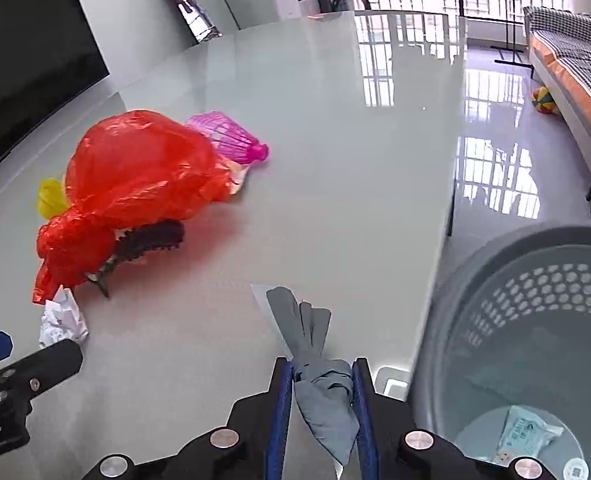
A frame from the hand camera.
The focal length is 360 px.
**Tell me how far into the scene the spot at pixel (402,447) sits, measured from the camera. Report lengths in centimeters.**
Somewhere near 6.8 centimeters.

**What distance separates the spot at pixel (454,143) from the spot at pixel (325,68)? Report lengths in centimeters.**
About 27.4 centimeters, straight-line.

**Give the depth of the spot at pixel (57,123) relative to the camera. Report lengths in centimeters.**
131.7 centimeters.

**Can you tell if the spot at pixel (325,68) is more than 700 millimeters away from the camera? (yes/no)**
No.

